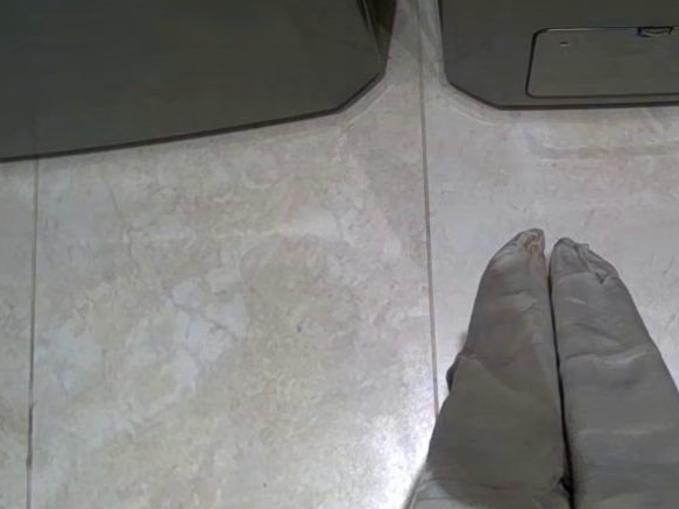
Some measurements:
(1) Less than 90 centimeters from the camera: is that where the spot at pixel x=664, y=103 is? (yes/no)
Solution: yes
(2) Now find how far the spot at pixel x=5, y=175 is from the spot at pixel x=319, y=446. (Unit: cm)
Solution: 35.4 centimeters
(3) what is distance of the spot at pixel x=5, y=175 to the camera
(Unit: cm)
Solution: 71.5 centimeters
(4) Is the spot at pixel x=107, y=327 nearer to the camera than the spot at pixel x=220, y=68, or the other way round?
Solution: the spot at pixel x=220, y=68
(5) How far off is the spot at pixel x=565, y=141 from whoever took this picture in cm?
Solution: 64.1 centimeters
